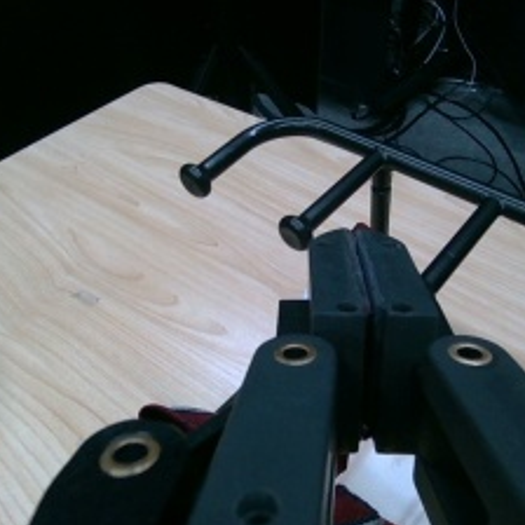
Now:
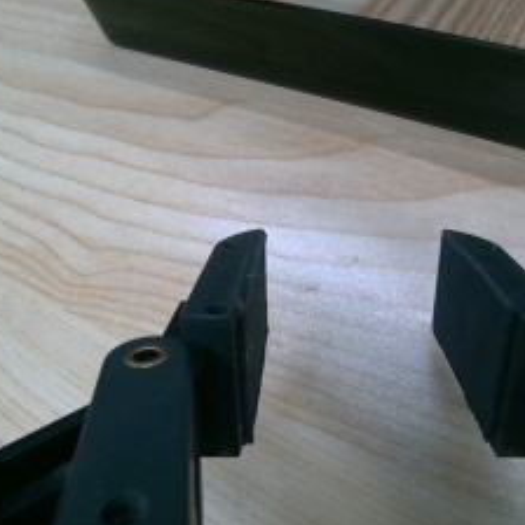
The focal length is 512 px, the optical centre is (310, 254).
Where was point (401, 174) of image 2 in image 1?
out of view
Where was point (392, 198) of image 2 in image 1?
out of view
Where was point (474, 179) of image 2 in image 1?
out of view
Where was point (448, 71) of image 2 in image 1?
out of view
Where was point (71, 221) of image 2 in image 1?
out of view
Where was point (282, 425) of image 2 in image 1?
out of view
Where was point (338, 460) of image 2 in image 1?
out of view
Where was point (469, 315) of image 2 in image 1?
on the gripper
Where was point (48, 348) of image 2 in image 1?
out of view
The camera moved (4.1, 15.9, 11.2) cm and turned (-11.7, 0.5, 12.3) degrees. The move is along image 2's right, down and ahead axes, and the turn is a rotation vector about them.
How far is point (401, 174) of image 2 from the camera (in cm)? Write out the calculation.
Same point in image 1: out of view, so can't triangulate
Depth by eye ≈ 14.2 cm
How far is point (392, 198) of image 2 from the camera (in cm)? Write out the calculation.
Same point in image 1: out of view, so can't triangulate
Depth by eye ≈ 13.9 cm
